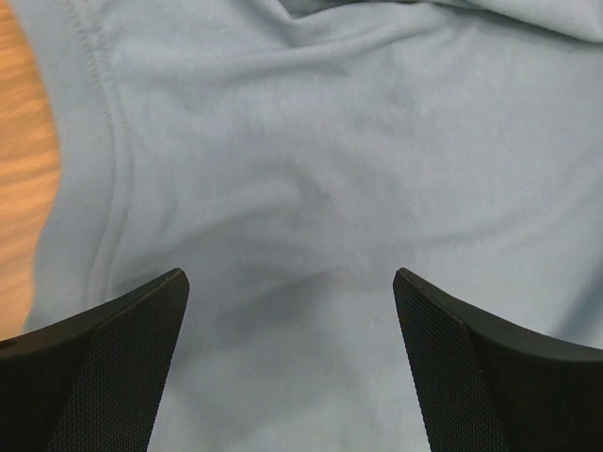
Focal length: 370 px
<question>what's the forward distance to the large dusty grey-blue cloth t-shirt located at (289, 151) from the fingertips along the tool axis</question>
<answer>6.6 centimetres</answer>
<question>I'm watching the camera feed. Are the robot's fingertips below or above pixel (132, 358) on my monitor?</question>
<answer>above</answer>
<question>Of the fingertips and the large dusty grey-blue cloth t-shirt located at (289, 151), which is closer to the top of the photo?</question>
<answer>the large dusty grey-blue cloth t-shirt located at (289, 151)</answer>
